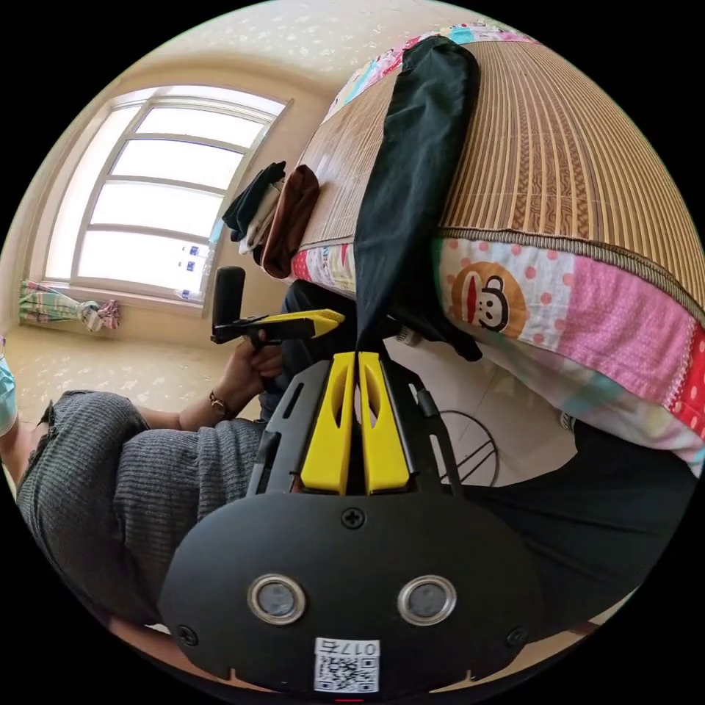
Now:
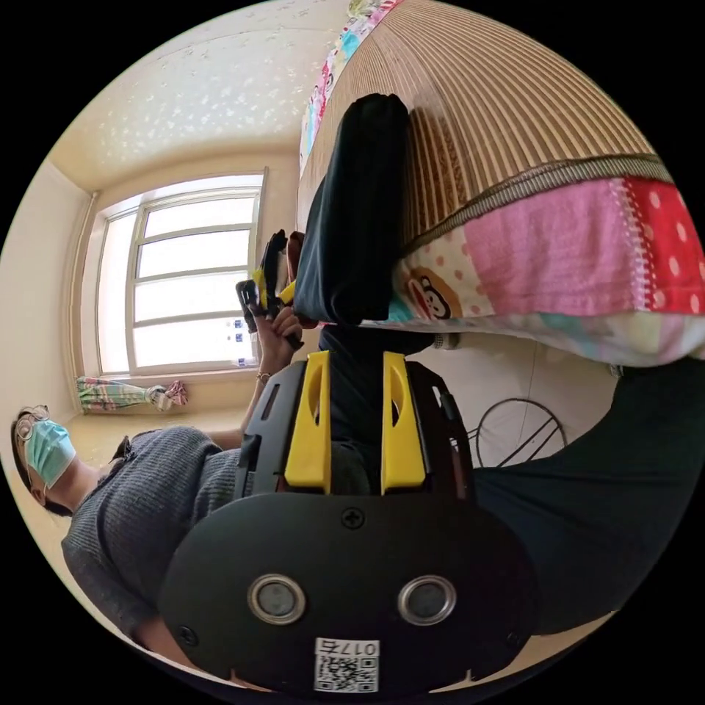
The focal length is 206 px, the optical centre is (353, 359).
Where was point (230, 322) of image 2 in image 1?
[187, 247]
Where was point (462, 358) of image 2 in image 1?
[417, 356]
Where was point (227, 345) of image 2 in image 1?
[176, 271]
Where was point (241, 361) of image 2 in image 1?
[186, 293]
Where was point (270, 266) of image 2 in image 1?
[254, 196]
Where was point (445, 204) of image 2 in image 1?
[558, 222]
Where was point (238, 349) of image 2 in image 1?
[186, 278]
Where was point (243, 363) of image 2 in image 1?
[187, 296]
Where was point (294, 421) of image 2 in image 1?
moved
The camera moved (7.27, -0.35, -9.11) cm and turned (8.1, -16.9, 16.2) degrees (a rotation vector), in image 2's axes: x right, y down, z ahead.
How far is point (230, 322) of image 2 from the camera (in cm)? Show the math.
Match in image 1: (187, 247)
Lens distortion: too large to triangulate
Estimated depth ≈ 189.0 cm
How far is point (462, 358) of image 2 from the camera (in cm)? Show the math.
Match in image 1: (417, 356)
Lens distortion: too large to triangulate
Estimated depth ≈ 104.6 cm
